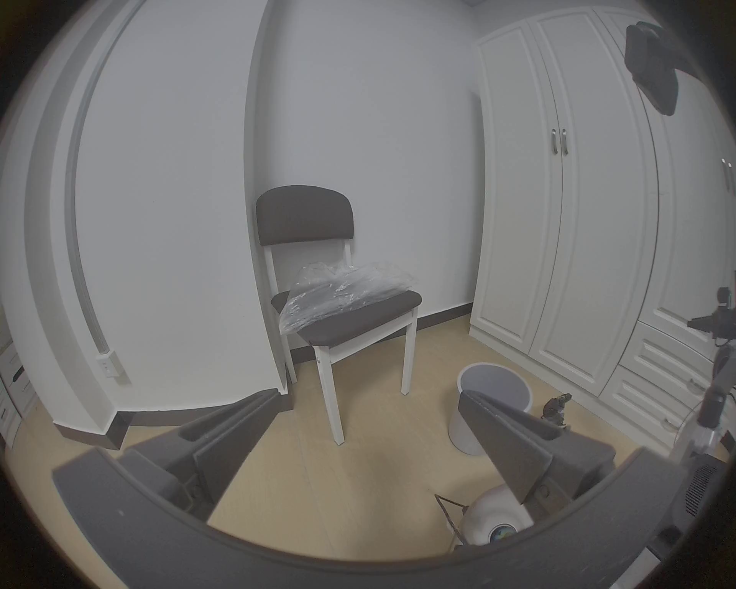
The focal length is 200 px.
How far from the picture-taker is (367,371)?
906mm

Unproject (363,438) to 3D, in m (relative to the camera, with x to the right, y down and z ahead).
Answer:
(-0.015, 0.488, 0.586)

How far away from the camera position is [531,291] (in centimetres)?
74.8

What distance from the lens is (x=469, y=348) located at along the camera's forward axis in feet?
3.402

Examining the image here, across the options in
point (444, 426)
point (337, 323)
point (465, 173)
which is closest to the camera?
point (337, 323)

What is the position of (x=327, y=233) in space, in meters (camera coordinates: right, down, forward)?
(-0.155, -0.238, 0.734)

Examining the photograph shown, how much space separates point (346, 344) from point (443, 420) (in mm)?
510

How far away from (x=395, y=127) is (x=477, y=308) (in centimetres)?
106.2

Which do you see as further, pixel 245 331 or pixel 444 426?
pixel 444 426

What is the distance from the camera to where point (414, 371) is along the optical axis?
35.27 inches

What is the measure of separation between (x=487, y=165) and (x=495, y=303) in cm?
72.3

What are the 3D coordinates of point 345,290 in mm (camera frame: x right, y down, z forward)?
(-59, -12, 510)

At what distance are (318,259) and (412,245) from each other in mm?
505

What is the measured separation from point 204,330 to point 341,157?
0.828 m

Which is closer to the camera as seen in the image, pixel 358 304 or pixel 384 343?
pixel 358 304

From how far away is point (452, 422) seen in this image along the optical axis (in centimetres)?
54.2

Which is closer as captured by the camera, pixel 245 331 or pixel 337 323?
pixel 337 323

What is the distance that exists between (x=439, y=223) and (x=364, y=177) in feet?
1.650

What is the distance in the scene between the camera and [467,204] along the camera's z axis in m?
1.100

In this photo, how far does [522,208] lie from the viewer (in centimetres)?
71.0

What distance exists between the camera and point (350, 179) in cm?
78.4

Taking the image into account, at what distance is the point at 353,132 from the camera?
0.715m

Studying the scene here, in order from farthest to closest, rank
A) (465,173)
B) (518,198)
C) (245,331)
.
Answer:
(465,173), (518,198), (245,331)
